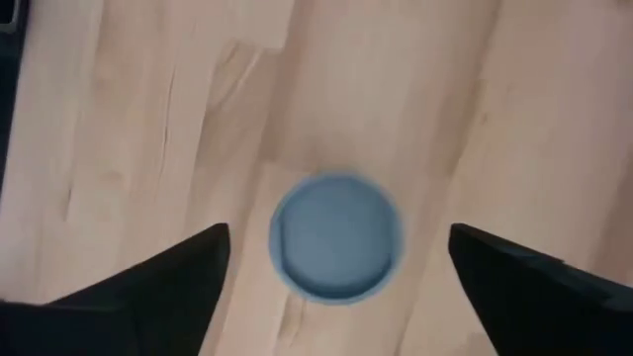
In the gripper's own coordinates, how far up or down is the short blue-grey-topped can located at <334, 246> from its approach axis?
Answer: Down: 1.2 inches.
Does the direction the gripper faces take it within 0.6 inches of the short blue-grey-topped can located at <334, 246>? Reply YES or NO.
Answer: NO.
